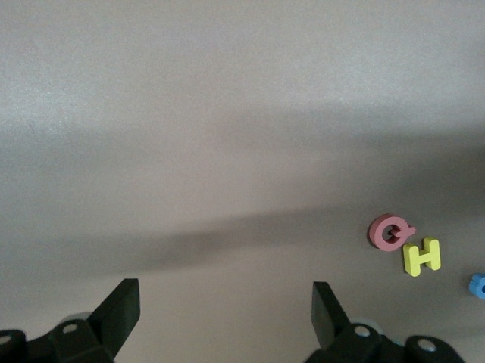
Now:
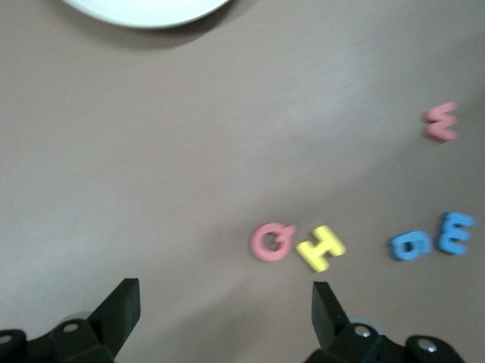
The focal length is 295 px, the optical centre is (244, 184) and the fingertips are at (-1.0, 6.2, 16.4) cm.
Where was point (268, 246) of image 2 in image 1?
[383, 236]
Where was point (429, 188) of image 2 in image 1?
out of view
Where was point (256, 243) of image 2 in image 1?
[378, 229]
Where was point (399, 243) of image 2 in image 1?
[480, 283]
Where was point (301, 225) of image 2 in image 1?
[419, 230]
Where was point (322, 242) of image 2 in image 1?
[427, 253]
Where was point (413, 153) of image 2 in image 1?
out of view
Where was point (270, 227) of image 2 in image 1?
[396, 220]
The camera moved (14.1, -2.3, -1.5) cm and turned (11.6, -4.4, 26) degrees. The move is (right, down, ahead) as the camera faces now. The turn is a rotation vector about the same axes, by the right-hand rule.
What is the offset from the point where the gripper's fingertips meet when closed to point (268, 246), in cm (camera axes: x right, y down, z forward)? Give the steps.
In image 1: (383, 236)
Lens distortion: small
Corrected for the turn = (383, 236) rotated by (-11.6, 4.4, -26) degrees = (440, 223)
Parallax in x = 440 − 268 = 172 px
Pixels from centre = 440 − 244 = 196 px
Depth = (focal length × move right − pixels from centre × move ahead) / parallax = (295 × 14.1 − 196 × (-1.5)) / 172 = (4159.5 − (-294)) / 172 = 4453.5 / 172 = 25.9 cm
Right of the camera = (x − centre x) × depth / focal length = (268 − 244) × 25.9 / 295 = 2.1 cm
Down from the camera = (y − centre y) × depth / focal length = (246 − 184) × 25.9 / 295 = 5.4 cm
Offset = (right, down, depth) − fingertips = (2.1, 5.4, 25.9) − (-1.0, 6.2, 16.4) = (3.1, -0.8, 9.5) cm
Would closing now pinch that exact spot? no
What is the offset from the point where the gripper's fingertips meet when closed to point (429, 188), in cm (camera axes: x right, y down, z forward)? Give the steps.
In image 1: out of view, so can't triangulate
Depth by eye ≈ 27.6 cm
Right of the camera ≈ 17.5 cm
Down from the camera ≈ 0.4 cm
Offset = (right, down, depth) − fingertips = (17.5, 0.4, 27.6) − (-1.0, 6.2, 16.4) = (18.5, -5.8, 11.2) cm
Would closing now pinch that exact spot? no
